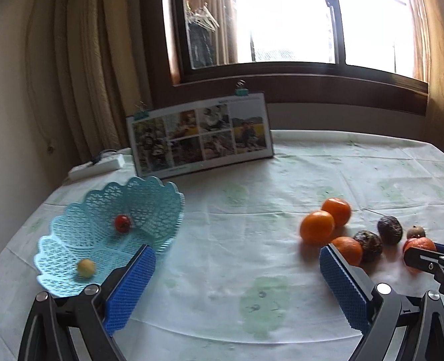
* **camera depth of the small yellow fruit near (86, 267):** 7.5 inches
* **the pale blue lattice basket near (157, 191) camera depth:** 11.2 inches
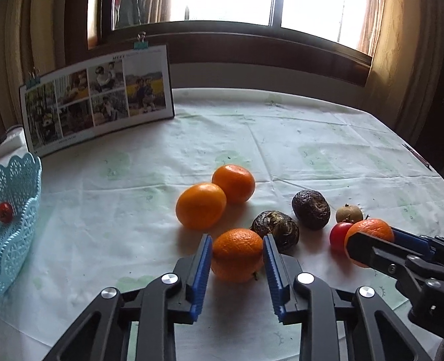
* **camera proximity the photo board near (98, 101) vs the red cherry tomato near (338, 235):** the red cherry tomato
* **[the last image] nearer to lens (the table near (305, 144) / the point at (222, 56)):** the table near (305, 144)
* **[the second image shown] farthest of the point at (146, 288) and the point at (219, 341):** the point at (219, 341)
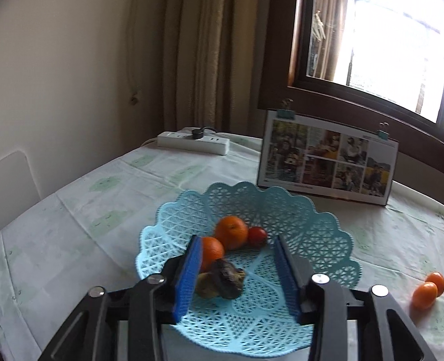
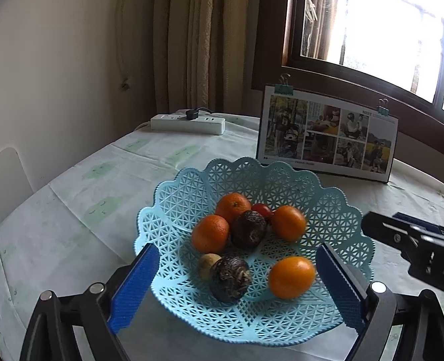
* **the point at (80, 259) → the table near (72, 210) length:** 3.7 inches
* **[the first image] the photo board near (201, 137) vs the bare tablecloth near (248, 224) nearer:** the bare tablecloth
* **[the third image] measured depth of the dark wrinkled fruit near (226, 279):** 6.3 inches
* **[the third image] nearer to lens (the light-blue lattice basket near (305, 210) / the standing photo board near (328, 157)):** the light-blue lattice basket
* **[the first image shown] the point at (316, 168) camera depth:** 14.2 inches
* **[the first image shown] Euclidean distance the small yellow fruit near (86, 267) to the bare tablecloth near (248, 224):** 8.5 inches
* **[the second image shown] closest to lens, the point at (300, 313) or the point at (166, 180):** the point at (300, 313)
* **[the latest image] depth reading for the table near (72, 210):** 9.4 inches
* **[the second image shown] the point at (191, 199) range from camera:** 6.2 inches
